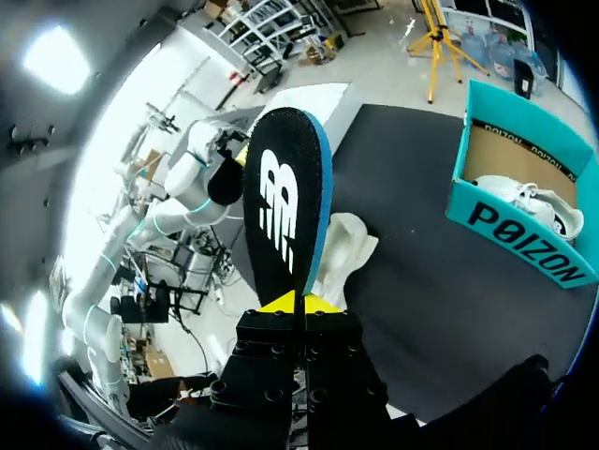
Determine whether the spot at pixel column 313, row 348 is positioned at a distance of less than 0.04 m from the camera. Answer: No.
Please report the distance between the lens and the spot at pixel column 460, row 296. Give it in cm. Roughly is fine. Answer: Estimated at 27 cm.
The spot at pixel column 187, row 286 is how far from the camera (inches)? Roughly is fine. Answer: Depth: 72 in.
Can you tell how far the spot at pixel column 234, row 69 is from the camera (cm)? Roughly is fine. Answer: Roughly 372 cm.
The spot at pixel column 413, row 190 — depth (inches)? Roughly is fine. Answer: Looks like 15 in.
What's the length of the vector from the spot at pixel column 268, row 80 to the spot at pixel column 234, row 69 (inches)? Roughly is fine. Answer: Straight line: 76 in.
